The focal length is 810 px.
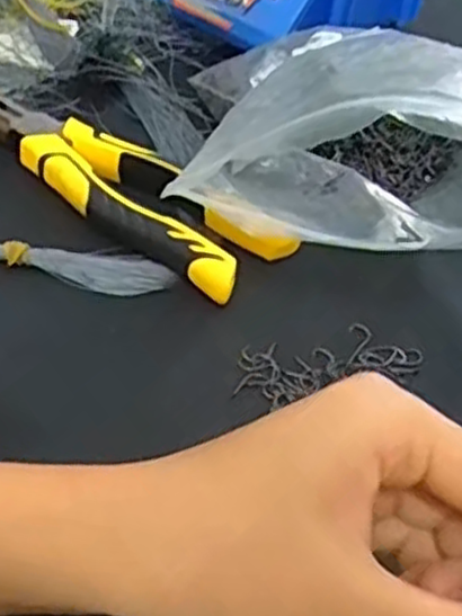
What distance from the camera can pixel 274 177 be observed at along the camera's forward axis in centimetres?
40.0

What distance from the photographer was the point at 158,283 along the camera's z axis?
1.131 feet

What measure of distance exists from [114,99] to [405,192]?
16.7 cm

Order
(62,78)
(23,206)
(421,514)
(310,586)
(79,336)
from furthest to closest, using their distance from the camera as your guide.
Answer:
(62,78)
(23,206)
(79,336)
(421,514)
(310,586)

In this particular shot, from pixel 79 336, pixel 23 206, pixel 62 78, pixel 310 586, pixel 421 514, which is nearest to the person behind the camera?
pixel 310 586

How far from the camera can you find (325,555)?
184 millimetres

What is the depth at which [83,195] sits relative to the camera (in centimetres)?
36.5

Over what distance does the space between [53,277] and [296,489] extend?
0.186 m

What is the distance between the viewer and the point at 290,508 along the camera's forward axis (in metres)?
0.187

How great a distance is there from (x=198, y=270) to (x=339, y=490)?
0.159m

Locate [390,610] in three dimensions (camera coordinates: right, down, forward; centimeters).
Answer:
(3.5, 6.8, 18.3)

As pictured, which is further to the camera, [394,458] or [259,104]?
[259,104]

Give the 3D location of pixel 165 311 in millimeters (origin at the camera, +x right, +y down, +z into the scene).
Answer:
(-28, 1, 337)

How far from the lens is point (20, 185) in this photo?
386 millimetres

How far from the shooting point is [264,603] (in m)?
0.185

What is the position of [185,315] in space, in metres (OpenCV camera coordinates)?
(-0.019, 0.003, 0.336)

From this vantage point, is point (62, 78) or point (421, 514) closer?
point (421, 514)

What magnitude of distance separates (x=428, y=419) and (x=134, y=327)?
0.159 m

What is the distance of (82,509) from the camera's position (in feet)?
0.614

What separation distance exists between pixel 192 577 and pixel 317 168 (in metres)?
0.255

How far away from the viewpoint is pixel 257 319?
0.340 metres

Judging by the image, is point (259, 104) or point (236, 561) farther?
point (259, 104)

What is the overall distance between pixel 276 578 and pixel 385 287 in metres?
0.199
